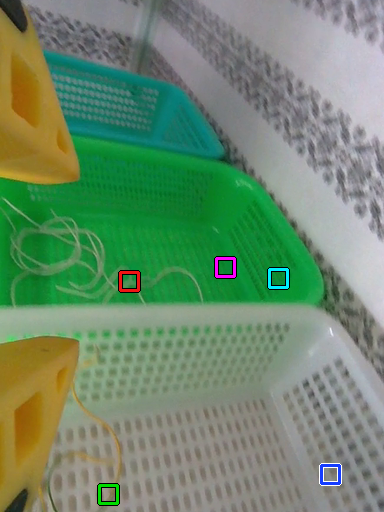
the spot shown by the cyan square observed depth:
427mm.
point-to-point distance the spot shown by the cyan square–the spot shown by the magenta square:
83mm.
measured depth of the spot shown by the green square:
250mm.
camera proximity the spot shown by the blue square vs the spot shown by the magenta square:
The spot shown by the blue square.
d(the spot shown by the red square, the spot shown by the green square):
214mm.
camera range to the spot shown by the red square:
405mm.
